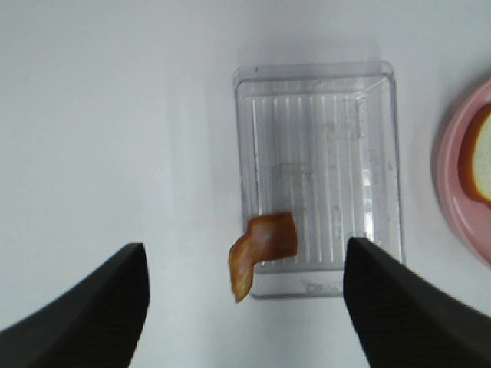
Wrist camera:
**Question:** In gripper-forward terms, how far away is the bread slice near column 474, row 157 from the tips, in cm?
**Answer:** 21.7 centimetres

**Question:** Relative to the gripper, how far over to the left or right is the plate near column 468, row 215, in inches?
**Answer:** right by 8.4 inches

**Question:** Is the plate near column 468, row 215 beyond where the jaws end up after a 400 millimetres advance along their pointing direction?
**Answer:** no

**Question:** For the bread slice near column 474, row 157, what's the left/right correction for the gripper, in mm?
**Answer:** right by 208 millimetres

